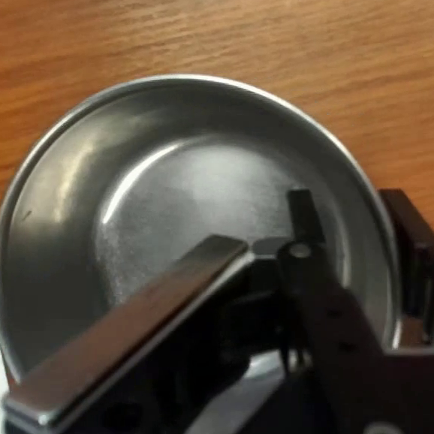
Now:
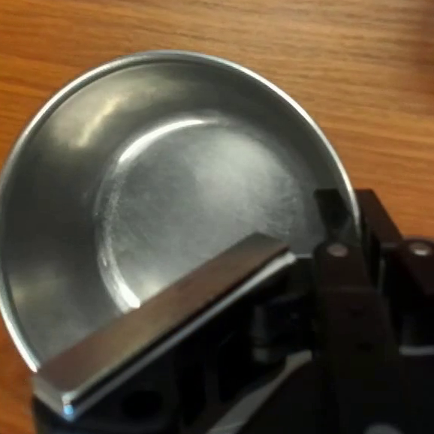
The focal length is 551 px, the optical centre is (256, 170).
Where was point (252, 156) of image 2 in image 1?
moved
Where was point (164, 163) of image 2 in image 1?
moved
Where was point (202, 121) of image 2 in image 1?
moved
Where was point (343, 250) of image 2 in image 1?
on the gripper
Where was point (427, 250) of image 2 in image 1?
on the gripper
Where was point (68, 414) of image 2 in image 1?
on the gripper
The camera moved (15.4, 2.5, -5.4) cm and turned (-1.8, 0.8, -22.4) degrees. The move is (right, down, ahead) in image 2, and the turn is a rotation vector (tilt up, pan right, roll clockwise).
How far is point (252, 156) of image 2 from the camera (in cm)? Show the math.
Same point in image 1: it moved, so can't triangulate
Depth ≈ 18.7 cm
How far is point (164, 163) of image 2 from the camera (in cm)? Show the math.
Same point in image 1: it moved, so can't triangulate
Depth ≈ 19.1 cm
